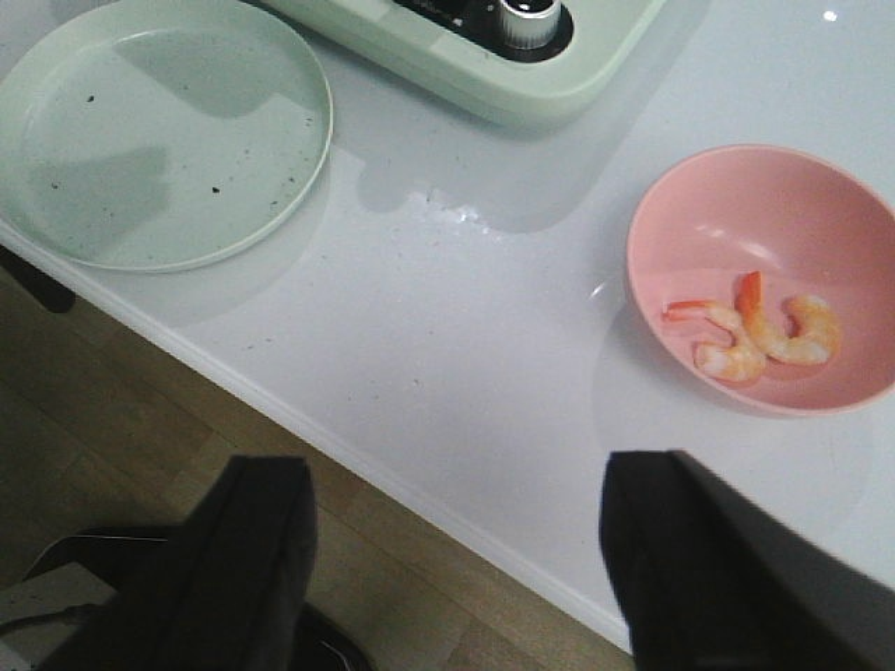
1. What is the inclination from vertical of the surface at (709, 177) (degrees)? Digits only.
29
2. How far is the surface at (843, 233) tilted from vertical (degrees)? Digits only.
23
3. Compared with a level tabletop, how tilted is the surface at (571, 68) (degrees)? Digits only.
4
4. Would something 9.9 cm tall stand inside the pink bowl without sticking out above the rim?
No.
